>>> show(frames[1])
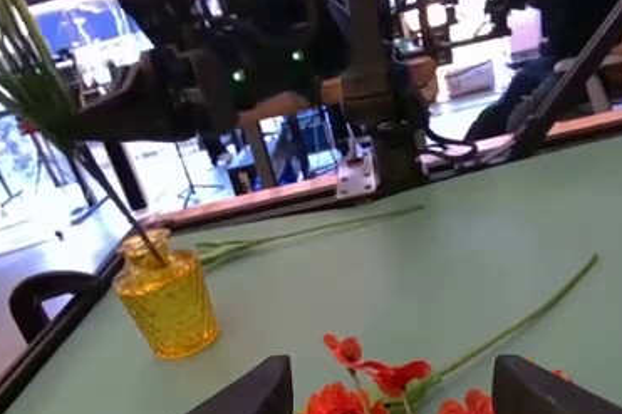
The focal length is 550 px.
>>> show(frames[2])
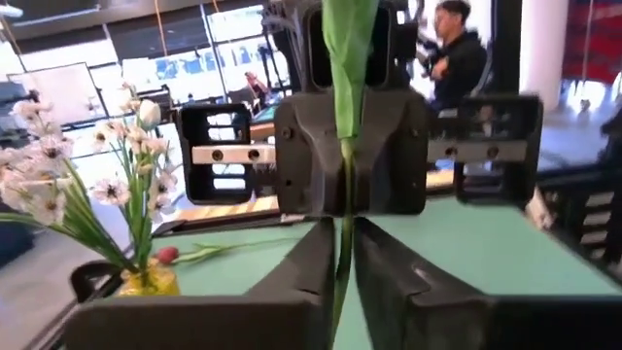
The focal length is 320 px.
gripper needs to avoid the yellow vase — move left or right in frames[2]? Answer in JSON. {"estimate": "right"}
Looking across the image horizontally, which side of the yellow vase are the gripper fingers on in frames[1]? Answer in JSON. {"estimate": "right"}
